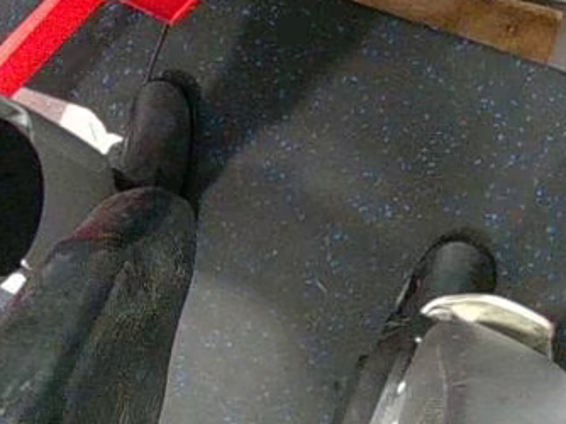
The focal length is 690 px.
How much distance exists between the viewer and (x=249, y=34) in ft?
2.157

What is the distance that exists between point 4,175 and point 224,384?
0.436m

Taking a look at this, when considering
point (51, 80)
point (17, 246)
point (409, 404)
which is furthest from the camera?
point (51, 80)

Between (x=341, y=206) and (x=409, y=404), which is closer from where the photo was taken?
(x=409, y=404)

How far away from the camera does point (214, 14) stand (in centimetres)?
66.6

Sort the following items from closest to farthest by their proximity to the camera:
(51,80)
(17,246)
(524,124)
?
(17,246) → (524,124) → (51,80)

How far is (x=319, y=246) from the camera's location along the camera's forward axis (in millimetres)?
658

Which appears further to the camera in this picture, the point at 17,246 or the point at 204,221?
the point at 204,221

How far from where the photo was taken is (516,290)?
0.621 m

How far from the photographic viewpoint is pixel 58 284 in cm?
7.0

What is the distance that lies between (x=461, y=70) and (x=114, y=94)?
1.142 feet

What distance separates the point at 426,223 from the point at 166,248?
0.562m

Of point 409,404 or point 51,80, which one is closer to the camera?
point 409,404

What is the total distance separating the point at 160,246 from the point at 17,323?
0.071 ft

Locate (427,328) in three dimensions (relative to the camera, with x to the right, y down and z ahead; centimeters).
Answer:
(5.9, 4.7, 28.2)

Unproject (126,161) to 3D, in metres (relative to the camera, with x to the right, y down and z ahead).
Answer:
(-0.151, -0.049, 0.665)

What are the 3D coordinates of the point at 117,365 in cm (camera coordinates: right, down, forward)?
(-1.6, 1.5, 7.0)

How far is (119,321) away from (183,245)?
0.027 meters

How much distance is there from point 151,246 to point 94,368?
19 mm

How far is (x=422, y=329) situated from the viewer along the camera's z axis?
282 mm

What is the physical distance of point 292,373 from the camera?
26.87 inches

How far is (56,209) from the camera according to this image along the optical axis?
39.9 centimetres

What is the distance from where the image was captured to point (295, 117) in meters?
0.651
